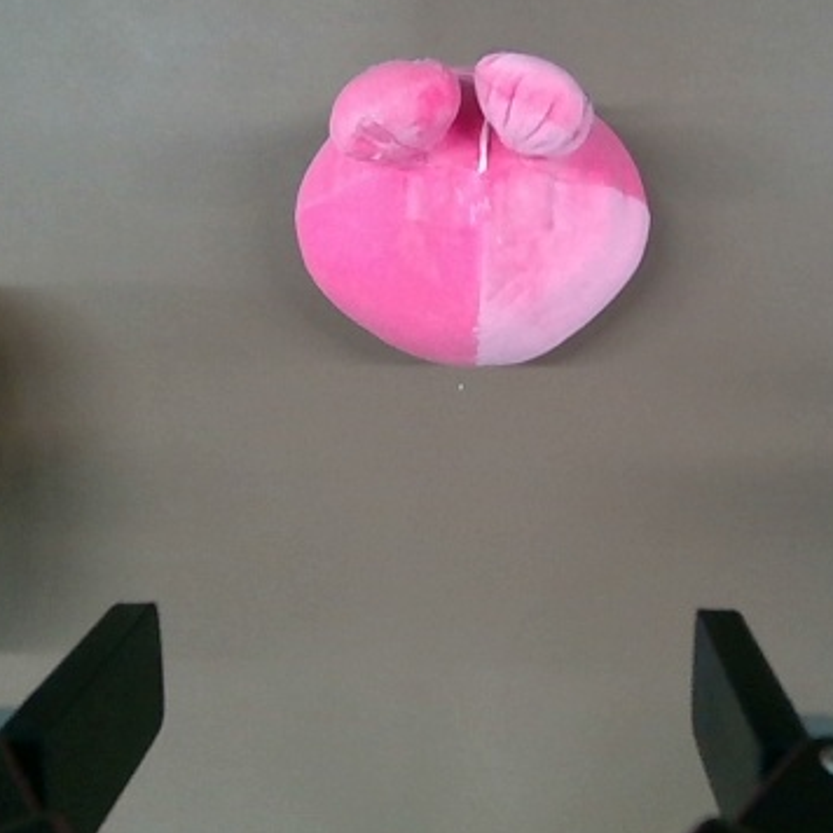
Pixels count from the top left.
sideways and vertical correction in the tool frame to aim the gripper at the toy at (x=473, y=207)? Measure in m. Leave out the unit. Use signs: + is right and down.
0.002, -0.074

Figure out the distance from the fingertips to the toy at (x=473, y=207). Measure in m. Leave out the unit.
0.284

